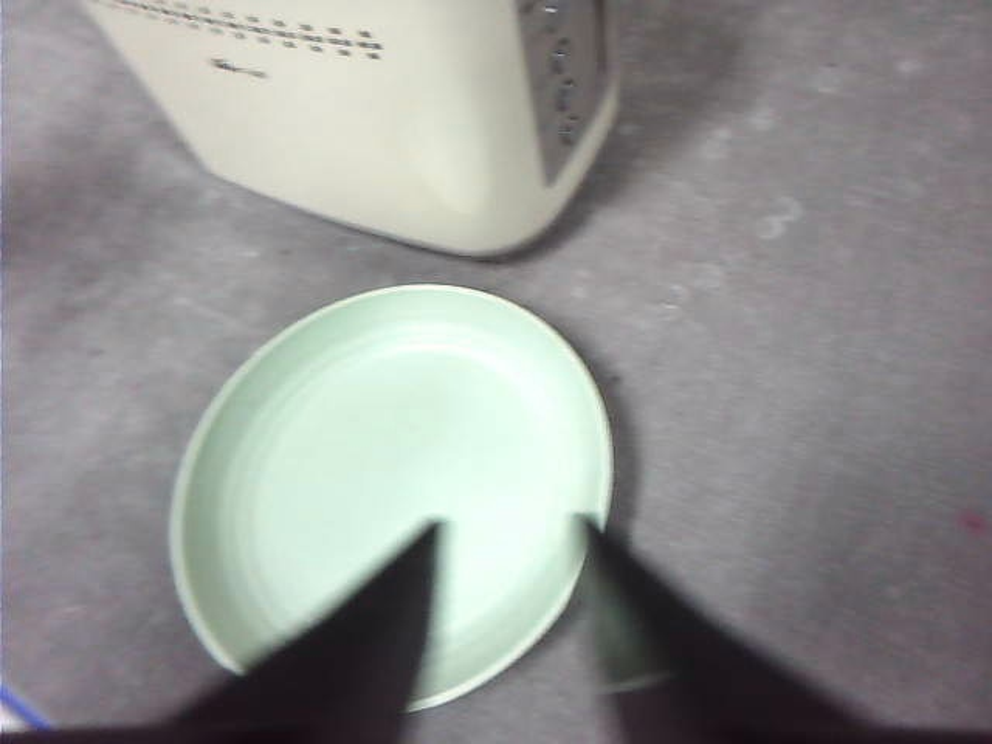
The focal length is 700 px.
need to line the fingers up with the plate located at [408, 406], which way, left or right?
Left, that's it.
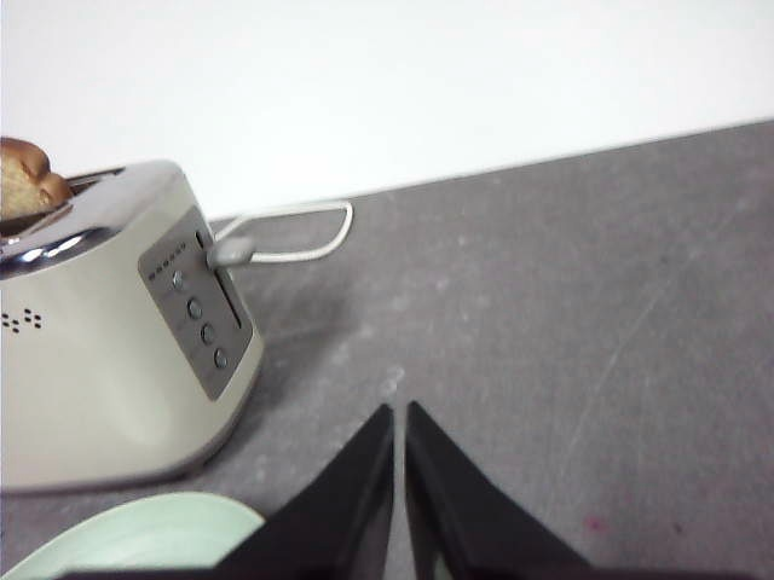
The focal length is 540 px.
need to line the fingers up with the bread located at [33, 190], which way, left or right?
Left, that's it.
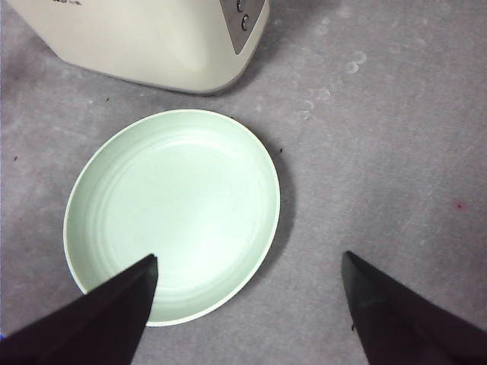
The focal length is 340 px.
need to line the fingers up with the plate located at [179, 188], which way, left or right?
Left, that's it.
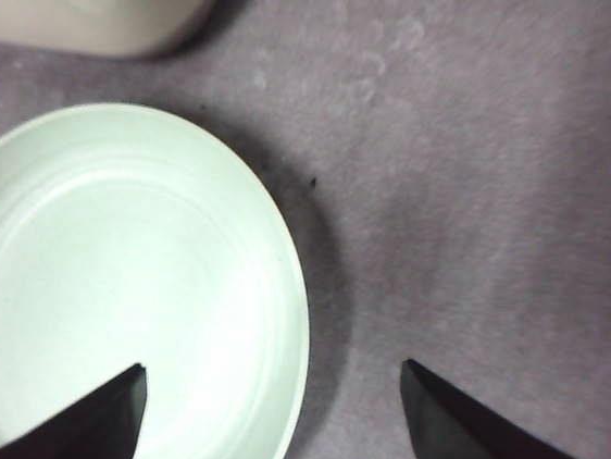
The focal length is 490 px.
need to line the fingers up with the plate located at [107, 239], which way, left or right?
Left, that's it.
